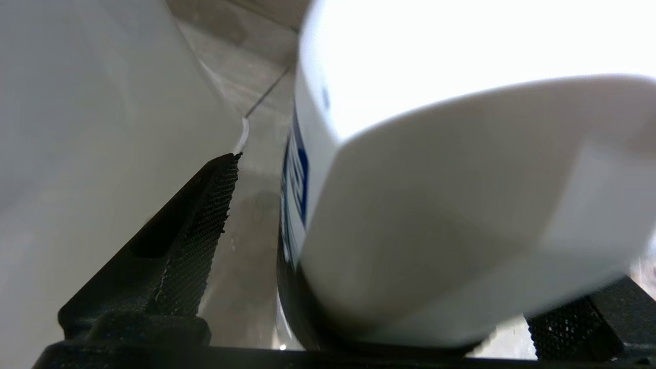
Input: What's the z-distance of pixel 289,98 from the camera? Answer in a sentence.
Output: That's 38.5 cm.
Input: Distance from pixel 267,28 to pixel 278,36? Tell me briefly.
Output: Approximately 2.0 cm.
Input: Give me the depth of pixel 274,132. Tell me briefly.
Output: 35.6 cm or so.
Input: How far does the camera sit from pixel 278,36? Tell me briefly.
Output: 43.5 cm from the camera.
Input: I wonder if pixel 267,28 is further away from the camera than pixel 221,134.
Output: yes
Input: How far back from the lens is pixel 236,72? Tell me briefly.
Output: Maybe 39.0 cm.
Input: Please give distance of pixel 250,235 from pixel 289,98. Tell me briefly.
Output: Around 17.6 cm, point to point.
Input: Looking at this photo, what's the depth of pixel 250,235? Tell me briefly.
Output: About 28.7 cm.
